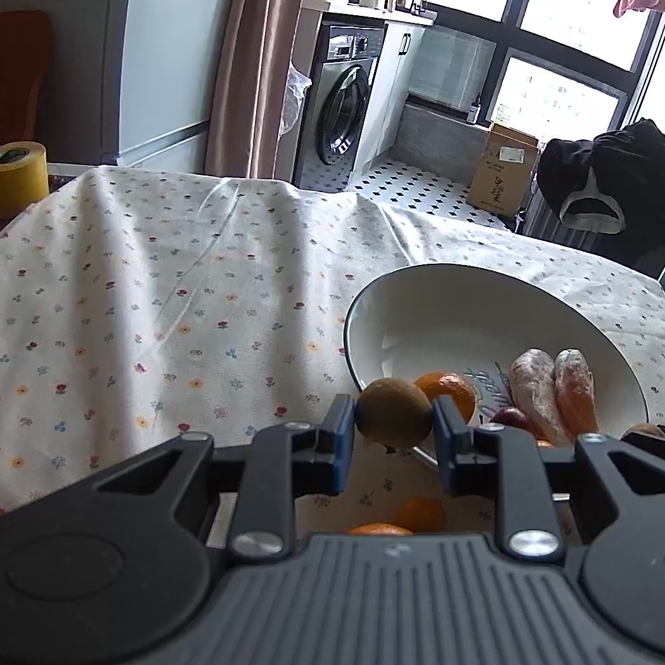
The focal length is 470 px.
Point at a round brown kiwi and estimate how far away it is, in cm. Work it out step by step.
Position in the image: (393, 409)
Opposite edges: (393, 378), (393, 448)
Size in pixels = 448 - 378 = 70 px
Real size ≈ 2.2 cm
Distance from the camera = focal length × real size / size in pixels = 470 × 2.2 / 70 = 14.8 cm
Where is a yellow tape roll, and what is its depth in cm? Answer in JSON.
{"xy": [12, 180], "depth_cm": 31.4}
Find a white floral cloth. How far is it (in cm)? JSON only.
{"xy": [139, 309], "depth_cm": 27.9}
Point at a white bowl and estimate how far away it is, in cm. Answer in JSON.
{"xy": [418, 321], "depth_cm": 33.2}
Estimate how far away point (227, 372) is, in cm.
26.8
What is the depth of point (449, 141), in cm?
269.8
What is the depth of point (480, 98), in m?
2.645
